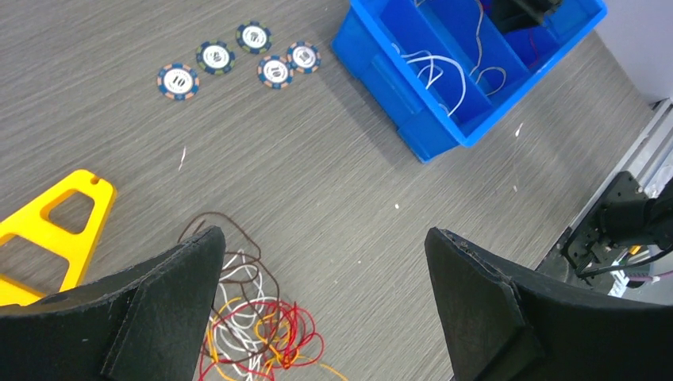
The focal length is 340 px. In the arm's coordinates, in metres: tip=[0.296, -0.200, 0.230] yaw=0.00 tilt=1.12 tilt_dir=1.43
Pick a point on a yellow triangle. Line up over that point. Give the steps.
Yellow triangle: at (28, 224)
Spot straight below the gripper: (270, 255)
Offset right in the image ≈ -0.202 m
Offset up in the image ≈ 0.021 m
Image right, in the arm's axes = (cos(yaw), sin(yaw)) = (cos(0.00), sin(0.00)) = (1.000, 0.000)
Image up, in the arm's axes = (-sin(yaw), cos(yaw)) = (0.000, 1.000)
Move = offset right · image right + offset up · image up = -0.202 · (1.000, 0.000) + 0.021 · (0.000, 1.000) = (-0.202, 0.021) m
Target = tip + move = (0.296, -0.200) + (-0.202, 0.021) = (0.094, -0.179) m
Distance to move = √((-0.202)² + 0.021²) = 0.203 m
Lined up before moving (within 0.02 m)? 0.203 ≥ 0.02, so no
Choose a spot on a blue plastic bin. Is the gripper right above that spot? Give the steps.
Blue plastic bin: at (412, 24)
Spot straight below the gripper: (270, 255)
Offset right in the image ≈ 0.151 m
Offset up in the image ≈ 0.274 m
Image right, in the arm's axes = (cos(yaw), sin(yaw)) = (cos(0.00), sin(0.00)) = (1.000, 0.000)
Image up, in the arm's axes = (-sin(yaw), cos(yaw)) = (0.000, 1.000)
Move = offset right · image right + offset up · image up = 0.151 · (1.000, 0.000) + 0.274 · (0.000, 1.000) = (0.151, 0.274) m
Target = tip + move = (0.296, -0.200) + (0.151, 0.274) = (0.447, 0.074) m
Distance to move = √(0.151² + 0.274²) = 0.313 m
Lined up (within 0.02 m)? 0.313 ≥ 0.02, so no
